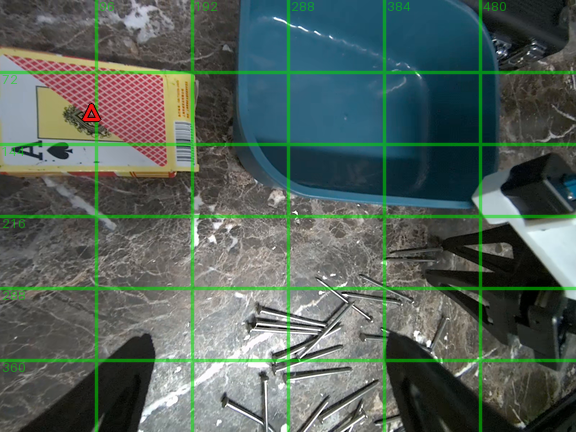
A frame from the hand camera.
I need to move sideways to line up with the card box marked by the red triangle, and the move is 109 mm to the left.
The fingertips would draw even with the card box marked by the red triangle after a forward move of 96 mm.
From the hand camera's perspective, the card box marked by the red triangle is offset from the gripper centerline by 71 mm up.
